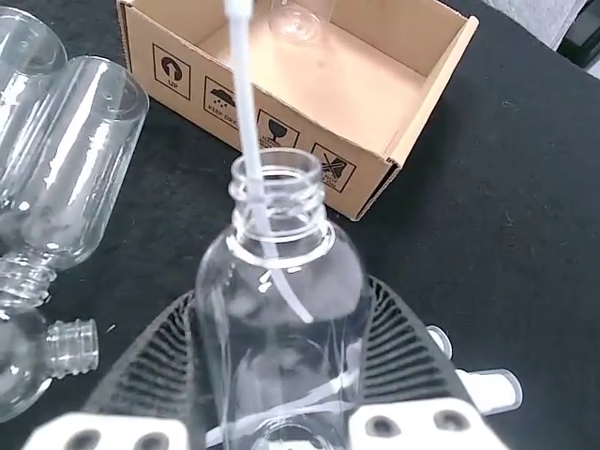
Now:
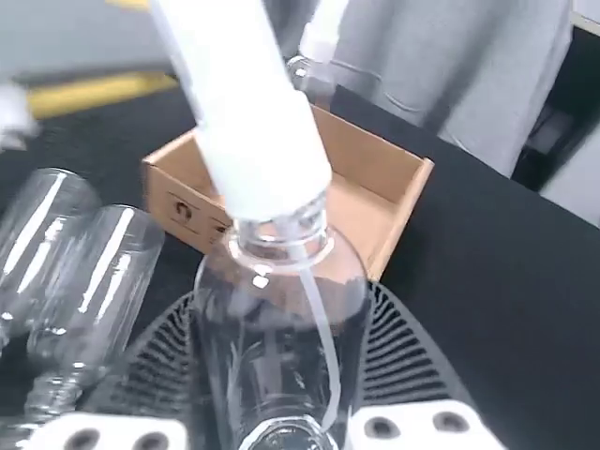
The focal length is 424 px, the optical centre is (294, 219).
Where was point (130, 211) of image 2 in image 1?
[104, 65]
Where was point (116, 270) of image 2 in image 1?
[92, 142]
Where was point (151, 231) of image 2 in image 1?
[132, 95]
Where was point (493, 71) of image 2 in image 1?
out of view
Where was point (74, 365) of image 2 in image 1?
[46, 246]
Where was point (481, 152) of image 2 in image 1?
[526, 24]
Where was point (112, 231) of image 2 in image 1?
[82, 91]
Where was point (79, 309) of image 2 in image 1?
[45, 181]
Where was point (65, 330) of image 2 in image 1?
[29, 205]
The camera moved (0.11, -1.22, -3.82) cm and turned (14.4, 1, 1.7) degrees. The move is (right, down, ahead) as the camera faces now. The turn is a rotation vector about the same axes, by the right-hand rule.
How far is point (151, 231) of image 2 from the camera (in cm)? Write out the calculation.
Same point in image 1: (132, 95)
Lens distortion: small
Corrected for the turn = (132, 95) rotated by (-14.4, -1, -1.7) degrees = (128, 209)
Parallax in x = 128 - 151 = -23 px
Pixels from centre = 128 - 294 = -166 px
Depth = (focal length * move right - pixels from centre * move ahead) / parallax = (424 * 0.11 - (-166) * (-3.82)) / (-23) = (46.64 - 634.12) / (-23) = -587.48 / (-23) = 25.5 cm
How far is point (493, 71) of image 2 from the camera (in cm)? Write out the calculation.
Same point in image 1: out of view, so can't triangulate
Depth by eye: about 53.0 cm
